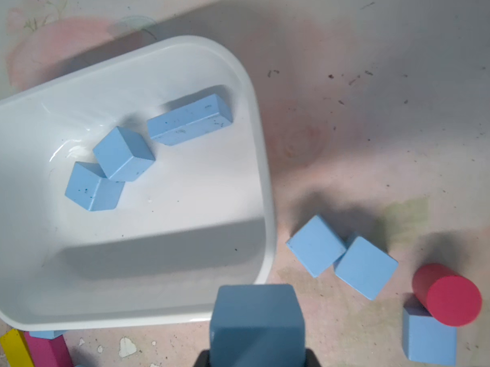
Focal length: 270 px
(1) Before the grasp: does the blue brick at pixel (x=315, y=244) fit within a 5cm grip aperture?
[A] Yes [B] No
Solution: A
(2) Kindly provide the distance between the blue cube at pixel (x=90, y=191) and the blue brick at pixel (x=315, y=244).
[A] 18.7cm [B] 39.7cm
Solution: A
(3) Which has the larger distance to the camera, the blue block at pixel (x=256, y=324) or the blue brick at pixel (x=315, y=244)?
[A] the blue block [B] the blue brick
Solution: B
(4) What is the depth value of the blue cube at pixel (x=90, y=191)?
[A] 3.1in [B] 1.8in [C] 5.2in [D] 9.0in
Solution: D
